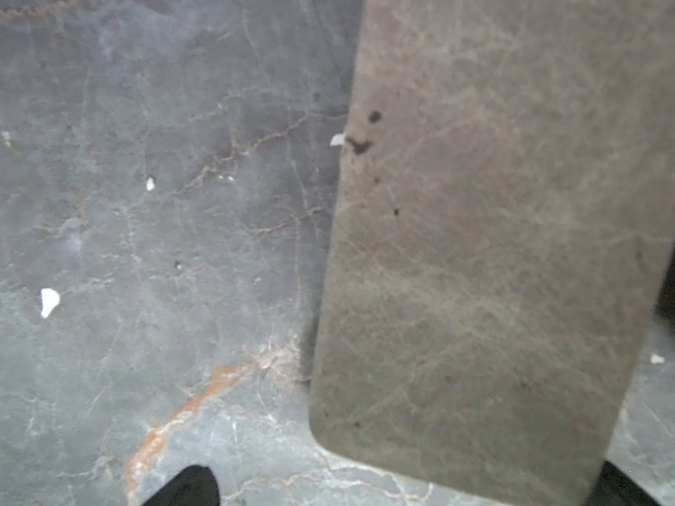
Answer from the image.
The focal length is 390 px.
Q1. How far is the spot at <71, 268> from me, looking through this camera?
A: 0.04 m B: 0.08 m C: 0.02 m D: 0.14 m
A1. D

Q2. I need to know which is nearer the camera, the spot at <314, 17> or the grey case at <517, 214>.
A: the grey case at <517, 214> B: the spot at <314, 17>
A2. A

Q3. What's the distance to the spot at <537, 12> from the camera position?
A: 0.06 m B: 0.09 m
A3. A

